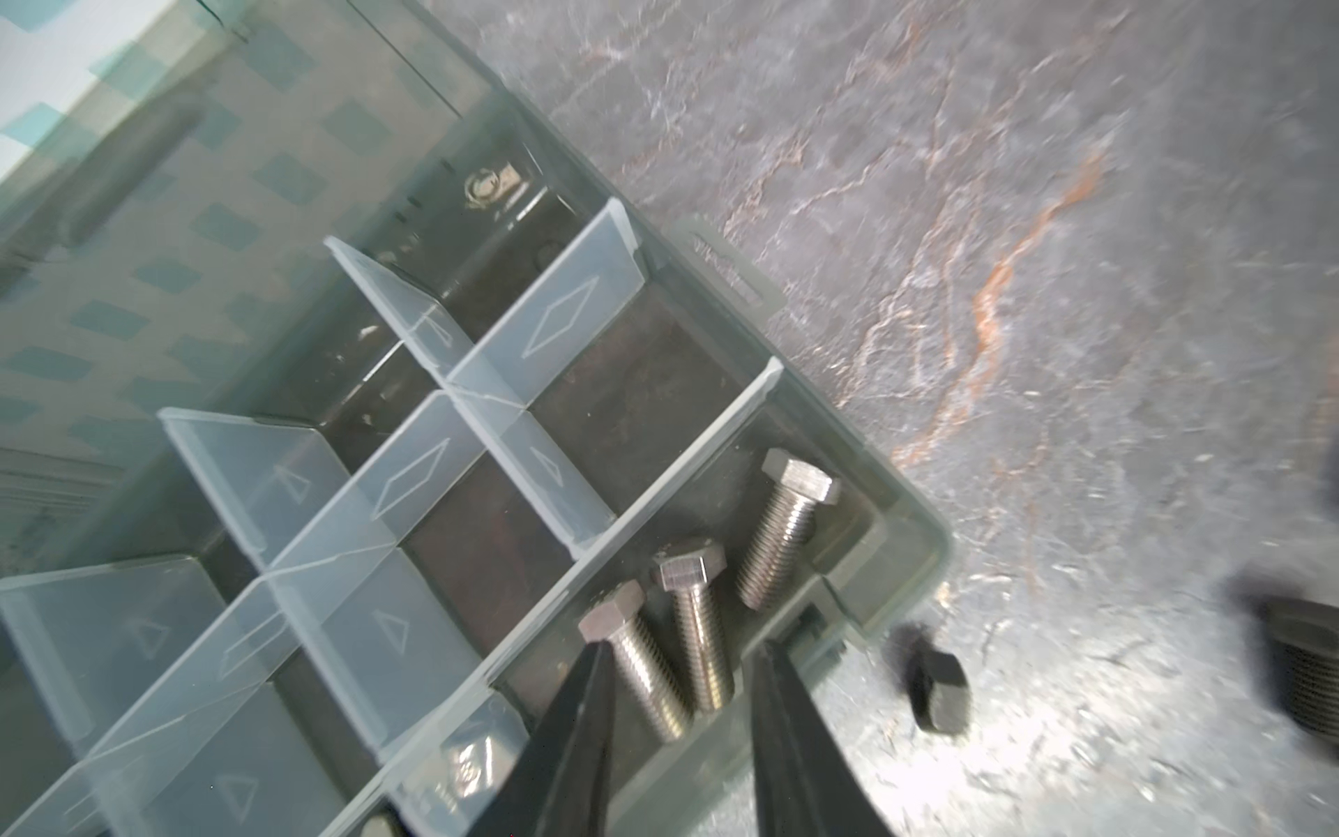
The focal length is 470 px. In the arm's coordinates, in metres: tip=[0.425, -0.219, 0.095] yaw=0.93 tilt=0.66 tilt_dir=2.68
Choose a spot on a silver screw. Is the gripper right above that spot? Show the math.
Silver screw: pixel (690, 562)
Spot straight below the gripper: (698, 606)
Offset right in the image ~ -0.002 m
Offset up in the image ~ 0.013 m
Image right, in the arm's axes = (cos(yaw), sin(yaw)) = (cos(0.93), sin(0.93)) = (0.598, 0.802)
Image up, in the arm's axes = (-sin(yaw), cos(yaw)) = (-0.802, 0.598)
Move = offset right * image right + offset up * image up = -0.002 * (0.598, 0.802) + 0.013 * (-0.802, 0.598) = (-0.012, 0.006) m
New position = tip + move = (0.425, -0.219) + (-0.012, 0.006) = (0.413, -0.213) m
Length of the move = sqrt((-0.012)**2 + 0.006**2) = 0.013 m
Lined up (within 0.02 m)? 0.013 < 0.02, so yes
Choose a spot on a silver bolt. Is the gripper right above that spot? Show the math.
Silver bolt: pixel (806, 486)
Spot straight below the gripper: (698, 606)
Offset right in the image ~ 0.035 m
Offset up in the image ~ 0.036 m
Image right, in the arm's axes = (cos(yaw), sin(yaw)) = (cos(0.93), sin(0.93)) = (0.598, 0.802)
Image up, in the arm's axes = (-sin(yaw), cos(yaw)) = (-0.802, 0.598)
Move = offset right * image right + offset up * image up = 0.035 * (0.598, 0.802) + 0.036 * (-0.802, 0.598) = (-0.008, 0.050) m
New position = tip + move = (0.425, -0.219) + (-0.008, 0.050) = (0.417, -0.169) m
Length of the move = sqrt((-0.008)**2 + 0.050**2) = 0.051 m
Lined up (within 0.02 m)? 0.051 >= 0.02, so no
